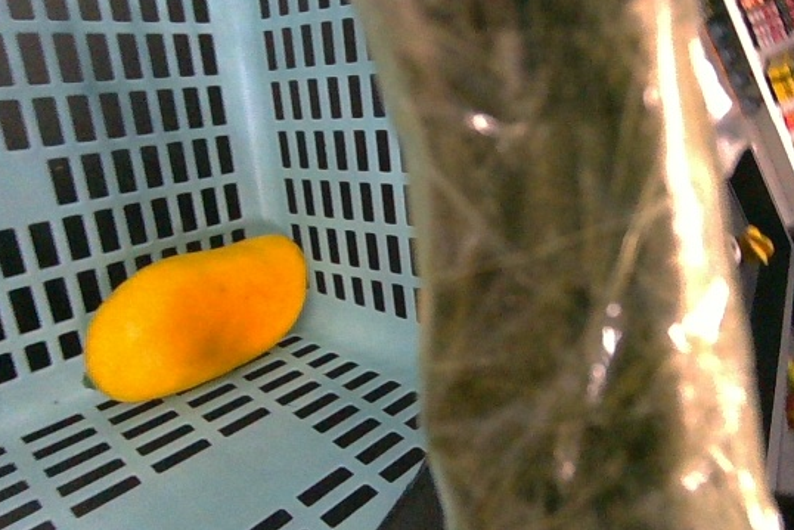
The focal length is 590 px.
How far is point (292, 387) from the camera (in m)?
0.30
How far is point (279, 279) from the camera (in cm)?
31.9
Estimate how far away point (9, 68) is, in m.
0.26
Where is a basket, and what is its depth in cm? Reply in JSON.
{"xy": [135, 92], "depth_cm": 29.7}
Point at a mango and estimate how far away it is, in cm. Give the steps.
Position in the image: (194, 315)
Endpoints: (84, 353), (307, 283)
Apparent span = sqrt((307 - 84)**2 + (353 - 283)**2) = 234 px
Real span ~ 11.2 cm
Depth = focal length * real span / apparent span = 590 * 11.2 / 234 = 28.2 cm
